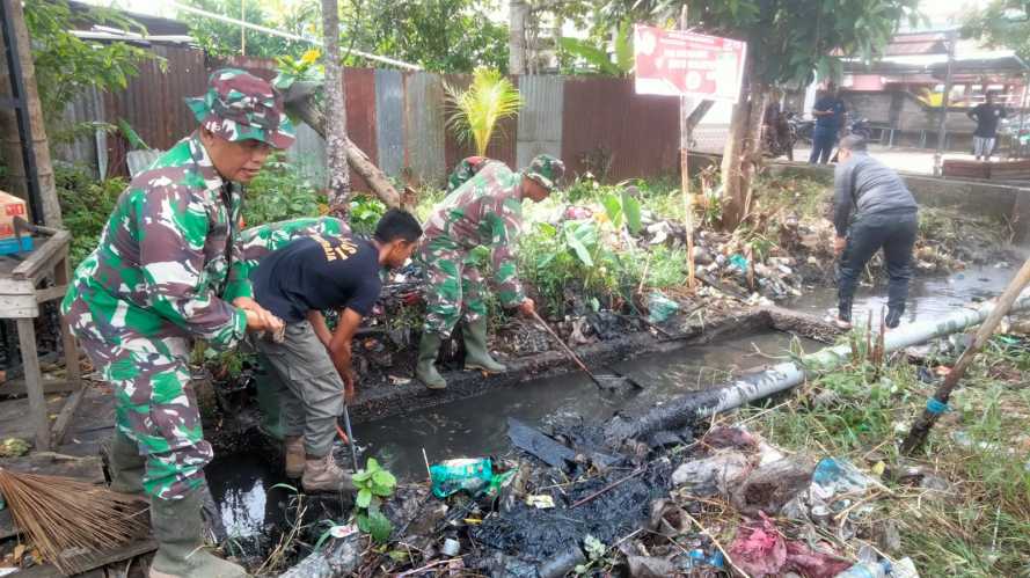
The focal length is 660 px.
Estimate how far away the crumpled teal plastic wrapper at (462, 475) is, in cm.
331.4
